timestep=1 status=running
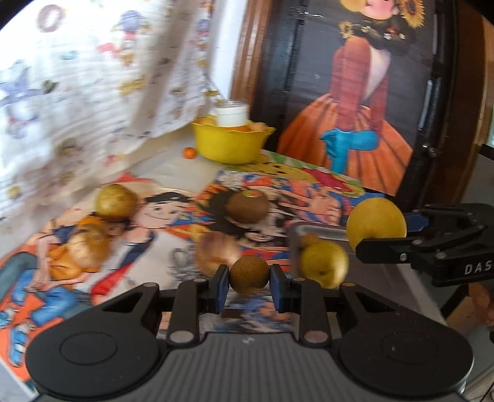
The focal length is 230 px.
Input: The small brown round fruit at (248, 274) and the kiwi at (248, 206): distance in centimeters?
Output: 19.3 centimeters
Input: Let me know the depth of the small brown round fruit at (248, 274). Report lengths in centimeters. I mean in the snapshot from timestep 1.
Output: 14.2 centimeters
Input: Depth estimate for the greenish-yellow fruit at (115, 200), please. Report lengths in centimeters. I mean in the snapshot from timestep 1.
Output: 26.3 centimeters
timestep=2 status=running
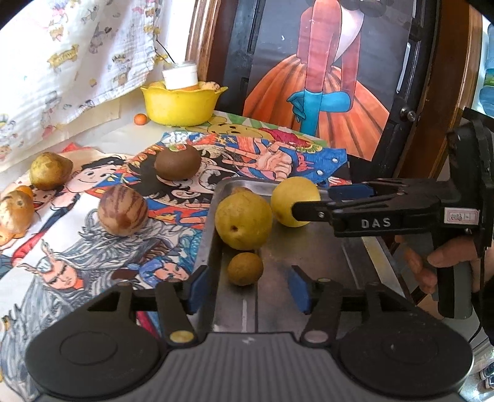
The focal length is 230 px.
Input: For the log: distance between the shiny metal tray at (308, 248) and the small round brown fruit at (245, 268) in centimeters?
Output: 9.1 centimeters
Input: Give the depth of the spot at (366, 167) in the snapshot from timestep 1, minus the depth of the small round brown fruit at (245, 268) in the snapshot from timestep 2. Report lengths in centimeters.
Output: 72.3 centimeters
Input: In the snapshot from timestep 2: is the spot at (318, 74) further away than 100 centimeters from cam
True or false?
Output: False
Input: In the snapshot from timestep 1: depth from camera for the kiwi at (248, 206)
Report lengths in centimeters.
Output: 32.9 centimeters
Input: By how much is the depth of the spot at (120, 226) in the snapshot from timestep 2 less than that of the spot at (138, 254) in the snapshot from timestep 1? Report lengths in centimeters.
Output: 6.0 centimeters
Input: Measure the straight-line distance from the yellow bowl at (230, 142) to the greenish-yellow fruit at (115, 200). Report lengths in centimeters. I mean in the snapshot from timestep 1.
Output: 31.6 centimeters
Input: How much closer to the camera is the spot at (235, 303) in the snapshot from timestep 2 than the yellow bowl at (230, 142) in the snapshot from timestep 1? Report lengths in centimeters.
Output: 33.7 centimeters
